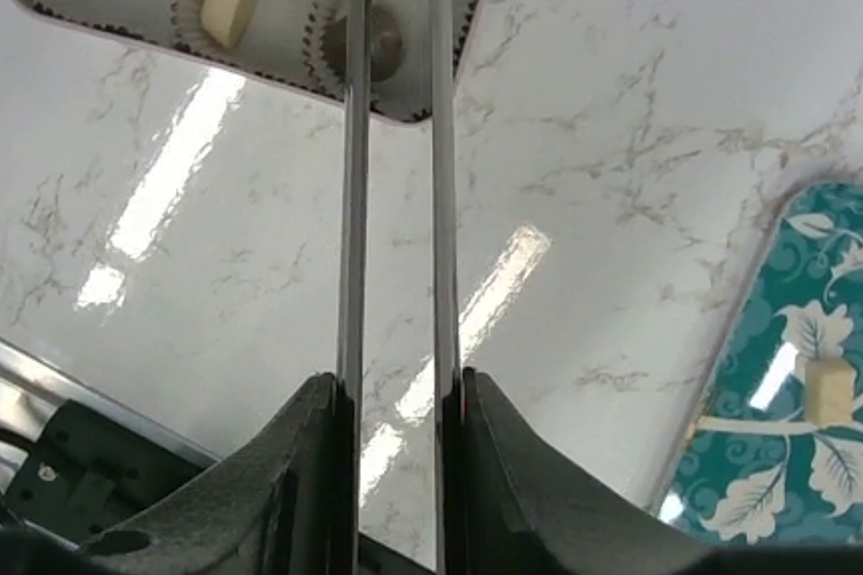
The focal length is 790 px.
After mirroring the image horizontally, which of the two has the smaller x coordinate, the dark round at (x=377, y=47) or the cream bar at (x=229, y=3)? Answer in JSON. -> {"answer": "the dark round"}
Is a rightward sweep from the image centre the one that risks meeting the cream bar at (x=229, y=3)? Answer in JSON. -> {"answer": "no"}
Scanning sideways across the image, starting from which edge, left or right, would the box at (x=157, y=31) turn up later? Answer in JSON. -> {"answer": "right"}
With pixel x increasing to the right, is the box at (x=157, y=31)'s x-coordinate minus the image centre's x negative or positive? Answer in JSON. -> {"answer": "negative"}
